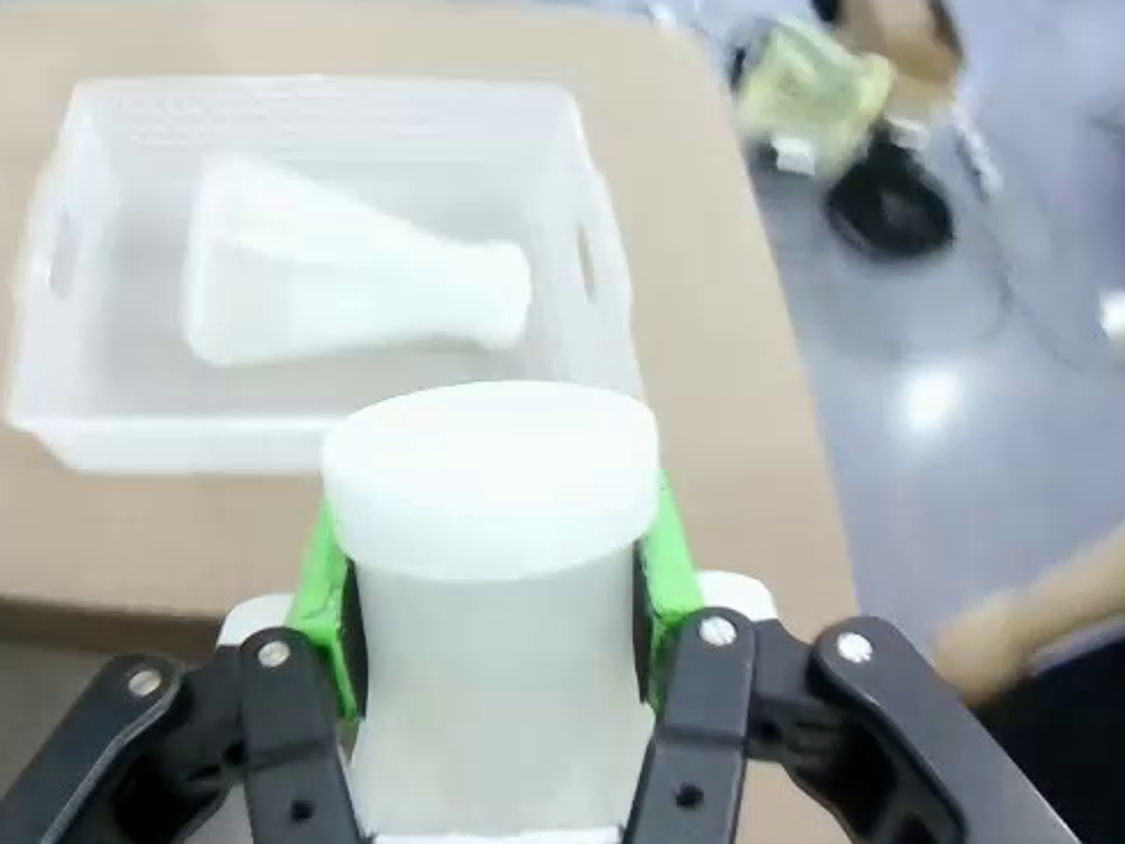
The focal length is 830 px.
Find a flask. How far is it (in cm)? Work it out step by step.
Position in the image: (323, 277)
Edge pixels: (187, 261), (527, 261)
Span in the image = 527 - 187 = 340 px
Physical span ≈ 17.0 cm
Depth = focal length * physical span / span in the image = 830 * 17.0 / 340 = 41.5 cm
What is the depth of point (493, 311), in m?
0.418
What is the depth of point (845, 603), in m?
0.416
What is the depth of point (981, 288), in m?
1.780
